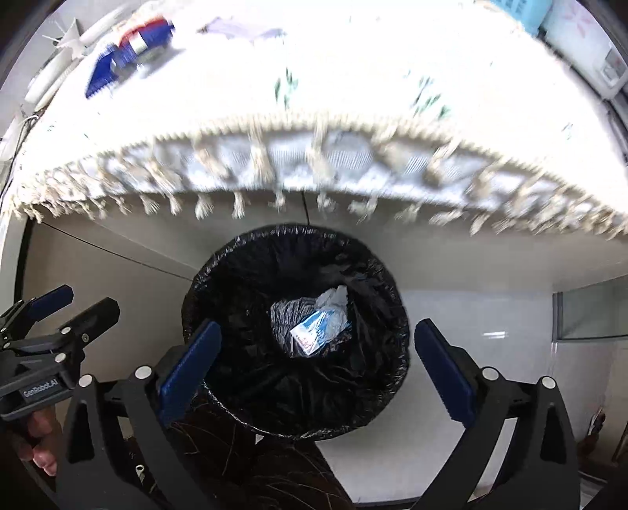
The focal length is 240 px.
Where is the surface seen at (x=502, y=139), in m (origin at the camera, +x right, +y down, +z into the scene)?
(0.086, -0.055, 0.080)

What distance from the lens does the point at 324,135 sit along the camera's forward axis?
9.9 centimetres

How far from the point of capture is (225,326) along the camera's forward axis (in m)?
0.342

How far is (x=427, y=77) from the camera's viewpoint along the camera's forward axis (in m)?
0.082

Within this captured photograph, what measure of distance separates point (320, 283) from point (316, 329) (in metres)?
0.094

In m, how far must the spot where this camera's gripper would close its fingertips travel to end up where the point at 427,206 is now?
0.102

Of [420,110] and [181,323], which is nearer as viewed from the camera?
[420,110]

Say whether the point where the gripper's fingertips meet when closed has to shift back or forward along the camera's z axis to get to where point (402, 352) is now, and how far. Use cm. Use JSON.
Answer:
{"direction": "forward", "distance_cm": 12.1}

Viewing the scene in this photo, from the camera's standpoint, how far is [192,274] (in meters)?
0.737

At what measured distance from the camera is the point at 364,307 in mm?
354

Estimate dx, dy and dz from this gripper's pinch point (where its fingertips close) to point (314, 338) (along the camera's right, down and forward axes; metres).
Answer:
(-0.011, 0.129, 0.336)

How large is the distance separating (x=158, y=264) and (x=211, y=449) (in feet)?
1.593

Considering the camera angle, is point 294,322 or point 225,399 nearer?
point 225,399

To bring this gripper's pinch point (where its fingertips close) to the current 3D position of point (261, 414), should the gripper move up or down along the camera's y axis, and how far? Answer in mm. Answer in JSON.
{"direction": "down", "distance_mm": 181}

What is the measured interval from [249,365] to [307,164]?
347 mm

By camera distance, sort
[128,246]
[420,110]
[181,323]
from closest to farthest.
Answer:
[420,110] < [128,246] < [181,323]

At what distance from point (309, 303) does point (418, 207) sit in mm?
377

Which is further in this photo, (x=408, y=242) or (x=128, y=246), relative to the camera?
(x=128, y=246)

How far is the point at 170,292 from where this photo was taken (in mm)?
617

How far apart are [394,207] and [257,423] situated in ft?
0.988

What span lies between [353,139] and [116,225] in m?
0.480

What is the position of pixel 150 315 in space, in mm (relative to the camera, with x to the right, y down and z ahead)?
(-457, 160, 521)

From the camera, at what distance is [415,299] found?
869mm

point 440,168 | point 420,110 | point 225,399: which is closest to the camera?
point 420,110

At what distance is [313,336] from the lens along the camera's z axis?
46.6 cm

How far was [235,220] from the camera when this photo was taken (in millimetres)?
292

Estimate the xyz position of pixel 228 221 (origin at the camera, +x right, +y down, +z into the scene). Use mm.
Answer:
(-119, -45, 297)
